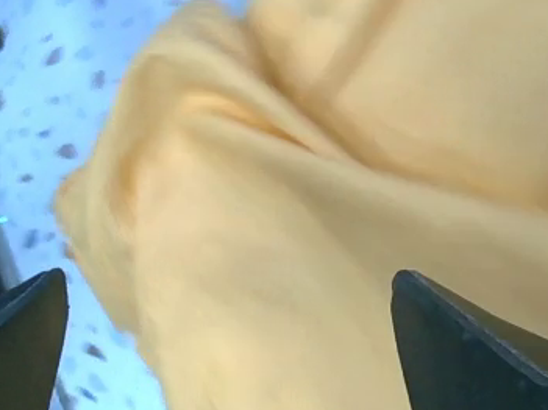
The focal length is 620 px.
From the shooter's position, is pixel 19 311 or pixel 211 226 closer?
pixel 19 311

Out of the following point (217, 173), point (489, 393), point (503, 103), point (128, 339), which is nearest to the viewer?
point (489, 393)

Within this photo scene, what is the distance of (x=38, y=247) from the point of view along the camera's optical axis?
46.7cm

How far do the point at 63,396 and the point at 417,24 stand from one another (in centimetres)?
38.1

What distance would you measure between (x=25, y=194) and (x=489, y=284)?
387 mm

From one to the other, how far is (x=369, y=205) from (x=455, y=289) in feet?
0.124

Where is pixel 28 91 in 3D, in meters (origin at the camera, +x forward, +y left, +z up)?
(0.470, 0.192, 0.089)

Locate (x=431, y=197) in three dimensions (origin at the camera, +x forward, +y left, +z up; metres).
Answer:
(0.195, -0.049, 0.002)

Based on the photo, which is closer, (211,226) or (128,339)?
(211,226)

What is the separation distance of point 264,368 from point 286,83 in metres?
0.111

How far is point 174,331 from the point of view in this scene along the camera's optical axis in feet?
0.850

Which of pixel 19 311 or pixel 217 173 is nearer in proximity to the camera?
pixel 19 311

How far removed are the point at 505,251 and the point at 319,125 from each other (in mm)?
77

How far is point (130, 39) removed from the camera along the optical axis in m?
0.408

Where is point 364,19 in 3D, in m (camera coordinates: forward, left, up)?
(0.217, -0.031, 0.065)

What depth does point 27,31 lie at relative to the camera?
0.469 m

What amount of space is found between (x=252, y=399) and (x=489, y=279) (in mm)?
105

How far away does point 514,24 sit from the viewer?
0.630 ft

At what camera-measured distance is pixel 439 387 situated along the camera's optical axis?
11.8 centimetres

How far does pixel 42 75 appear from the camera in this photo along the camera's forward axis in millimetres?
459

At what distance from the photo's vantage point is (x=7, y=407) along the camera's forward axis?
107 mm

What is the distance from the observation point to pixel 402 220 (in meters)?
0.200

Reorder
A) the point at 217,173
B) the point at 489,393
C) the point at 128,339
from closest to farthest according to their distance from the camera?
the point at 489,393, the point at 217,173, the point at 128,339
